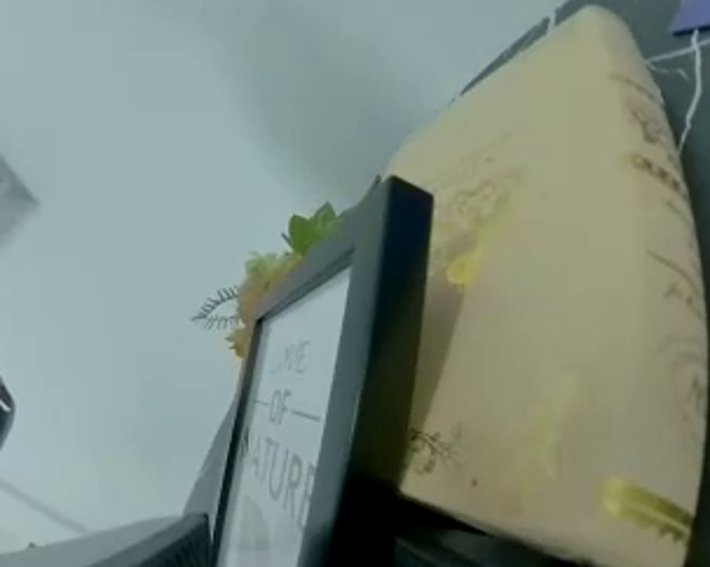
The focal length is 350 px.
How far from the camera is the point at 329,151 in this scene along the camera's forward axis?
60.8 centimetres

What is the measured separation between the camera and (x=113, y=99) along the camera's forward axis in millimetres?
613

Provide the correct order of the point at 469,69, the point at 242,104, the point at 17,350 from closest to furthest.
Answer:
1. the point at 469,69
2. the point at 242,104
3. the point at 17,350

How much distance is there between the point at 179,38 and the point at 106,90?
0.802 ft

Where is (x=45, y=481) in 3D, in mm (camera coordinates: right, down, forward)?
(-966, 606, 743)

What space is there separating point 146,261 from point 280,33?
0.942m

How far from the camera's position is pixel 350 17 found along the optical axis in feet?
1.415

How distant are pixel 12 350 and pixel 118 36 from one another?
1.023 meters

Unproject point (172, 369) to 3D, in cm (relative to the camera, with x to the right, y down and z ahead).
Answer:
(-64.4, 29.4, 111.6)

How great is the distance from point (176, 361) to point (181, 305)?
0.704 feet

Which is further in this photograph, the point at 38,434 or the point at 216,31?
the point at 38,434

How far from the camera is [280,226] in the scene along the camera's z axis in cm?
78.7

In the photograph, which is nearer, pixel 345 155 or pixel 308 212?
pixel 345 155

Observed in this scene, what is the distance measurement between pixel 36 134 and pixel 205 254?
61.0 centimetres

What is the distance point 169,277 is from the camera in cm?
115.0

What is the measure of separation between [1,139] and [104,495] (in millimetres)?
1229

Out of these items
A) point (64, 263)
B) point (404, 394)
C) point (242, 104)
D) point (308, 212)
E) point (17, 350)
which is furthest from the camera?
point (64, 263)

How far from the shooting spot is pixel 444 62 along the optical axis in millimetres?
444

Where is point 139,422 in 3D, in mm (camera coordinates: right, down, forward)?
(-719, 459, 986)

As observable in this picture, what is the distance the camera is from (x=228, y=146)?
0.653m

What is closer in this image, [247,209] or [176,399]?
[247,209]

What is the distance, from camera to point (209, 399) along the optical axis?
3.778 ft

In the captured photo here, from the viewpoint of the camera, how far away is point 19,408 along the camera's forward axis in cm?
77.7
